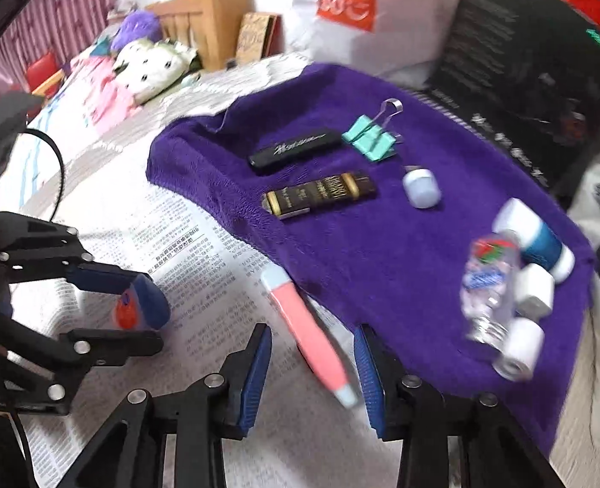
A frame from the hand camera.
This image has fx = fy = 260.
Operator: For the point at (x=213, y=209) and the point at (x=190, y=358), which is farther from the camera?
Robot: the point at (x=213, y=209)
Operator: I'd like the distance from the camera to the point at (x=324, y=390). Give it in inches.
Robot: 5.0 in
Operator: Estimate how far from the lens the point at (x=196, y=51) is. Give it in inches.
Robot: 32.5 in
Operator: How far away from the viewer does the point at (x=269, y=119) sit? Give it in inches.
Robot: 8.7 in
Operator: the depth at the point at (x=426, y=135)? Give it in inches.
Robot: 8.7 in
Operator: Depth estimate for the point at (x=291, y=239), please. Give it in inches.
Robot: 5.1 in
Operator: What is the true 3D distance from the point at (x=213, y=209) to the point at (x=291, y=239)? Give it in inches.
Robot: 3.1 in
